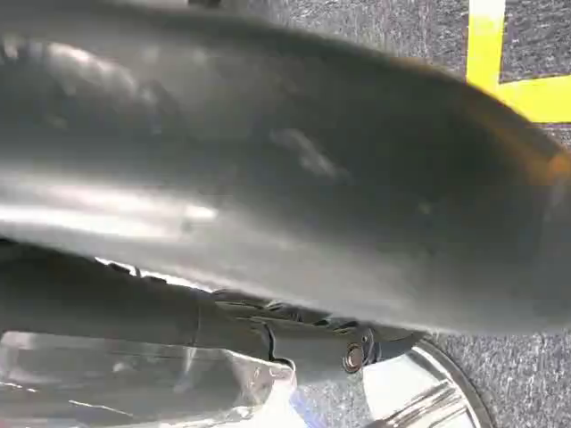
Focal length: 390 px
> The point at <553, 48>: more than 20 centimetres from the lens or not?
yes
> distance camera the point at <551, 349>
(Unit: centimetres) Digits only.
42.9
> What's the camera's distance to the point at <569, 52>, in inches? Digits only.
14.3
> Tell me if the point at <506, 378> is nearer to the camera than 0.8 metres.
yes
